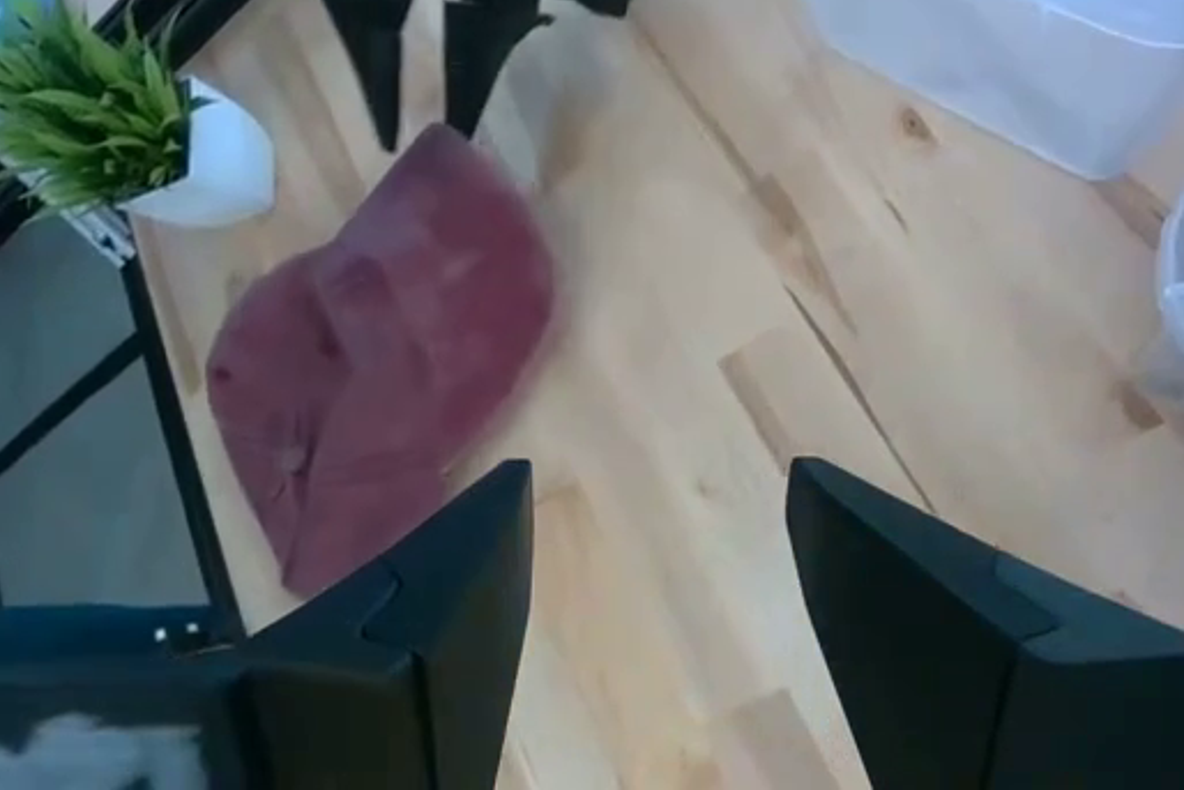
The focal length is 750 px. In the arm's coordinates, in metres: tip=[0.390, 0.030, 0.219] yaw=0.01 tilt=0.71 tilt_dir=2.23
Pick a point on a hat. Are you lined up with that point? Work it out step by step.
Hat: pixel (390, 355)
Where the gripper would land if lowered vertically: (888, 516)
Error right in the image: about -0.230 m
Error up in the image: about 0.081 m
Image right, in the arm's axes = (cos(yaw), sin(yaw)) = (cos(0.01), sin(0.01)) = (1.000, 0.010)
Image up, in the arm's axes = (-sin(yaw), cos(yaw)) = (-0.010, 1.000)
Move = error right * image right + error up * image up = -0.230 * (1.000, 0.010) + 0.081 * (-0.010, 1.000) = (-0.231, 0.079) m
Goal = tip + move = (0.390, 0.030) + (-0.231, 0.079) = (0.159, 0.109) m
Distance to move = sqrt((-0.231)^2 + 0.079^2) = 0.244 m
Lined up (within 0.02 m)? 0.244 >= 0.02, so no
